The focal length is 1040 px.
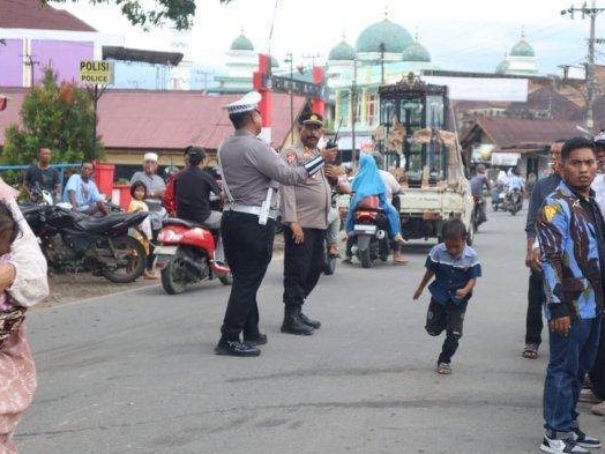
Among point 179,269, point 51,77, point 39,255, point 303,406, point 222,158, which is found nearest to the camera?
point 39,255

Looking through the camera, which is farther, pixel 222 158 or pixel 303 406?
pixel 222 158

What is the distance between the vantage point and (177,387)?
7.21 m

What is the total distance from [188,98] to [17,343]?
39637mm

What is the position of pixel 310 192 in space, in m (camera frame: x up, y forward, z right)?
(0.32, 9.55, 0.07)

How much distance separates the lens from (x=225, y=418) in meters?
6.38

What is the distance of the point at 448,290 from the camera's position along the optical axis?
7718mm

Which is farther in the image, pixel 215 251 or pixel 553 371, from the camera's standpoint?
pixel 215 251

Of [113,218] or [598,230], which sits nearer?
[598,230]

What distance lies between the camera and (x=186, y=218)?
1274cm

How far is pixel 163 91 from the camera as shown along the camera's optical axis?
44065 mm

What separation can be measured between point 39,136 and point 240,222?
1757 centimetres

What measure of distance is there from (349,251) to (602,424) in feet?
32.6

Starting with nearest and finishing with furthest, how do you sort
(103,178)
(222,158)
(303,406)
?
(303,406), (222,158), (103,178)

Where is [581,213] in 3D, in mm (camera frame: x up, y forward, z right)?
(75, 5626, 1514)

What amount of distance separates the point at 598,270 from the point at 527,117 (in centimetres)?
6579

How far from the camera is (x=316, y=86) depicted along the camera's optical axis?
2873cm

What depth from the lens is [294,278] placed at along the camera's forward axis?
917cm

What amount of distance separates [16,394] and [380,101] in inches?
807

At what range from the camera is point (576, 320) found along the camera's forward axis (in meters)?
5.59

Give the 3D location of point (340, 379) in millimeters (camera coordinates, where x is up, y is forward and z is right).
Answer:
(-1103, 7528, 272)

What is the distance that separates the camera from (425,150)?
2193cm

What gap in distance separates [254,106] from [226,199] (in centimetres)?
81
